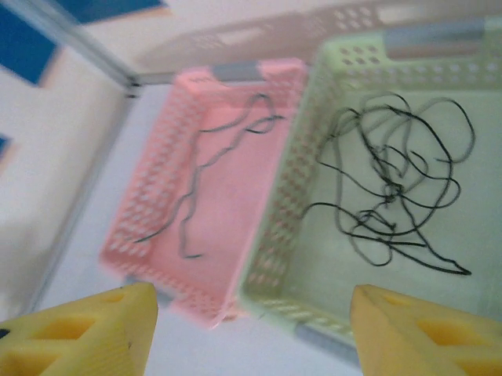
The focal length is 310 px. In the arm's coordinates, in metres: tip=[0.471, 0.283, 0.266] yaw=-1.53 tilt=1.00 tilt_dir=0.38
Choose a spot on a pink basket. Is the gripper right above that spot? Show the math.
Pink basket: at (236, 184)
Spot straight below the gripper: (372, 323)
Error right in the image ≈ -0.150 m
Error up in the image ≈ 0.176 m
Image right, in the arm's axes = (cos(yaw), sin(yaw)) = (cos(-1.53), sin(-1.53)) = (0.041, -0.999)
Image up, in the arm's axes = (-sin(yaw), cos(yaw)) = (0.999, 0.041)
Move = error right × image right + error up × image up = -0.150 × (0.041, -0.999) + 0.176 × (0.999, 0.041) = (0.170, 0.157) m
Target = tip + move = (0.471, 0.283) + (0.170, 0.157) = (0.641, 0.440) m
Distance to move = √(0.170² + 0.157²) = 0.231 m
Lined up (within 0.02 m)? 0.231 ≥ 0.02, so no
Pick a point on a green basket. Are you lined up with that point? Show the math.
Green basket: at (300, 277)
Spot straight below the gripper: (372, 323)
Error right in the image ≈ -0.067 m
Error up in the image ≈ 0.047 m
Image right, in the arm's axes = (cos(yaw), sin(yaw)) = (cos(-1.53), sin(-1.53)) = (0.041, -0.999)
Image up, in the arm's axes = (-sin(yaw), cos(yaw)) = (0.999, 0.041)
Move = error right × image right + error up × image up = -0.067 × (0.041, -0.999) + 0.047 × (0.999, 0.041) = (0.044, 0.069) m
Target = tip + move = (0.471, 0.283) + (0.044, 0.069) = (0.515, 0.352) m
Distance to move = √(0.044² + 0.069²) = 0.082 m
Lined up (within 0.02 m)? 0.082 ≥ 0.02, so no
